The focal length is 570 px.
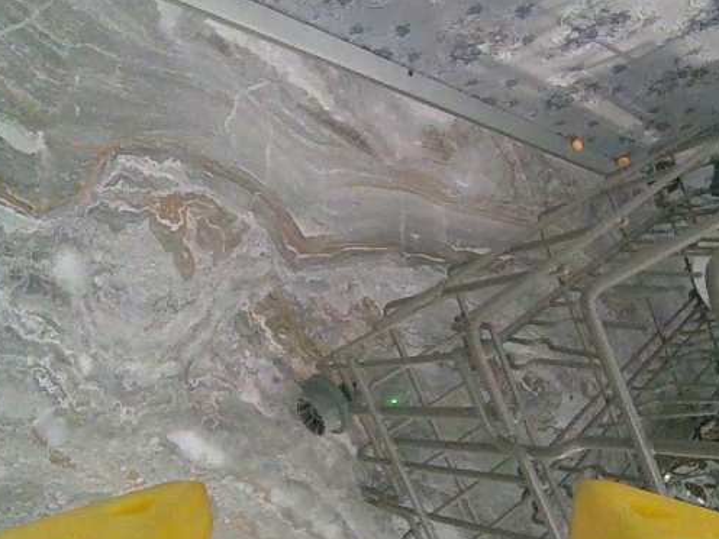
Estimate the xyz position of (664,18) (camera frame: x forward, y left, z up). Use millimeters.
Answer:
(405, -219, 180)

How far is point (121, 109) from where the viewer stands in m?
0.313

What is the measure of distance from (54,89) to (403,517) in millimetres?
302

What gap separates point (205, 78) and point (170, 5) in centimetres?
4.6

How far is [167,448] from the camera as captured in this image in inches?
11.37

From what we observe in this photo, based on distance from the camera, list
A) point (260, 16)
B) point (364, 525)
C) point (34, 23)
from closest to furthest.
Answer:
1. point (34, 23)
2. point (364, 525)
3. point (260, 16)

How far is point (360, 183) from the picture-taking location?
1.288ft

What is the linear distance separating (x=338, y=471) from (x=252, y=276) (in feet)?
0.421

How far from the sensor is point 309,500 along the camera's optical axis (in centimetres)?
32.5

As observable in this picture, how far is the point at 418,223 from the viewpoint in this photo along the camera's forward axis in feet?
1.359

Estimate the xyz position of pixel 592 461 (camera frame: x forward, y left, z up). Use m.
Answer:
(0.470, -0.199, -0.164)

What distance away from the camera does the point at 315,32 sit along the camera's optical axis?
0.413m

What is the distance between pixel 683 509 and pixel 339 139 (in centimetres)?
34.3

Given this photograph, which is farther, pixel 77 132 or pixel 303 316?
pixel 303 316

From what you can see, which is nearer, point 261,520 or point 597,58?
point 261,520

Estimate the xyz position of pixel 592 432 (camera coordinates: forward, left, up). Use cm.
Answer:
(48.0, -20.3, -14.2)

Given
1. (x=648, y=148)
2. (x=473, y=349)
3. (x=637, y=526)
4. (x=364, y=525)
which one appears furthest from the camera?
(x=648, y=148)

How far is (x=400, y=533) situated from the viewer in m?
0.354

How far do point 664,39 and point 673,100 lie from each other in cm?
9.9

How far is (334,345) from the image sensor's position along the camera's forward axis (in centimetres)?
35.5

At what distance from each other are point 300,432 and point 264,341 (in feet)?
0.189

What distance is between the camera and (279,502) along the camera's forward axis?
12.41 inches

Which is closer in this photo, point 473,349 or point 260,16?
point 473,349
